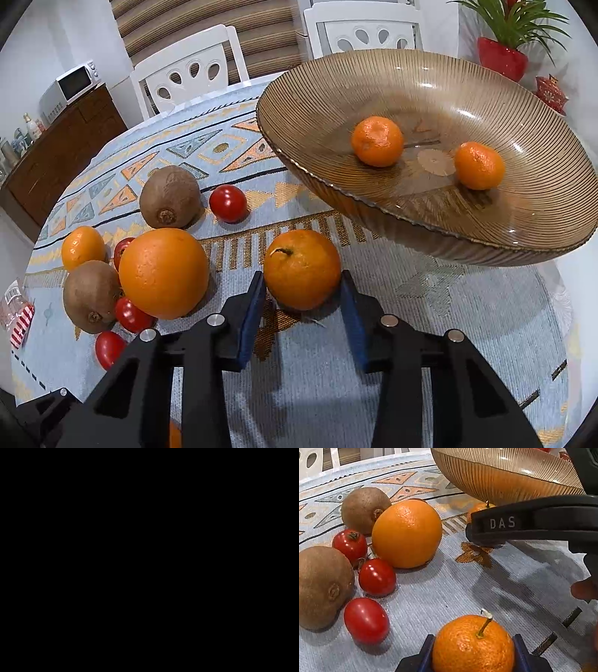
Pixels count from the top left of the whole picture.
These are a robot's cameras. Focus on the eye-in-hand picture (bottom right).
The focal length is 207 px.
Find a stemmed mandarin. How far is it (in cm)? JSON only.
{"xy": [473, 655], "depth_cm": 9.1}
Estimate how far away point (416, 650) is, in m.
0.124
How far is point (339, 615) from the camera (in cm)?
12.9
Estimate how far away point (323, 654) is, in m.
0.107
